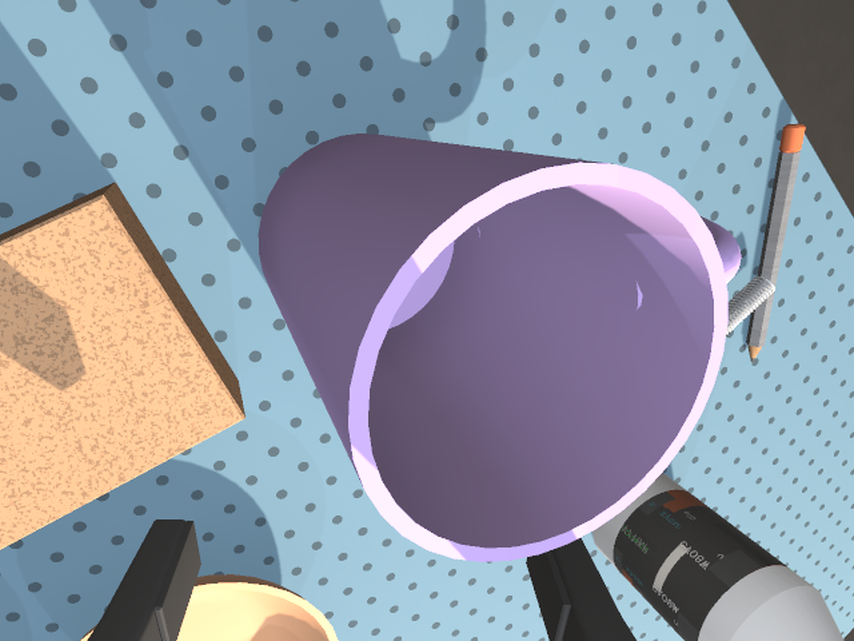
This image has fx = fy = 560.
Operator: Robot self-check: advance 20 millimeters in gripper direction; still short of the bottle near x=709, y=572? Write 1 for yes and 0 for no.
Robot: 1
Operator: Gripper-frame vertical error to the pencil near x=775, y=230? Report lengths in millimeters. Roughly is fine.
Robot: up: 40 millimeters
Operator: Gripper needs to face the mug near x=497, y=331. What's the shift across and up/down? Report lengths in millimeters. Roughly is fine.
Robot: right: 39 millimeters, then up: 38 millimeters
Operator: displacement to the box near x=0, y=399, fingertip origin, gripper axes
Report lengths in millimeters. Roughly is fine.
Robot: left: 93 millimeters, then up: 31 millimeters, then forward: 19 millimeters
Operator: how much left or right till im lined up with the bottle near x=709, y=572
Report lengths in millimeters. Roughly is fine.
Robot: right: 137 millimeters
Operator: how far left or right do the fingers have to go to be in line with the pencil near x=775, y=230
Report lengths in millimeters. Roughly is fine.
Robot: right: 177 millimeters
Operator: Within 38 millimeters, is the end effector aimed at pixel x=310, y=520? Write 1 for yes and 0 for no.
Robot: 0
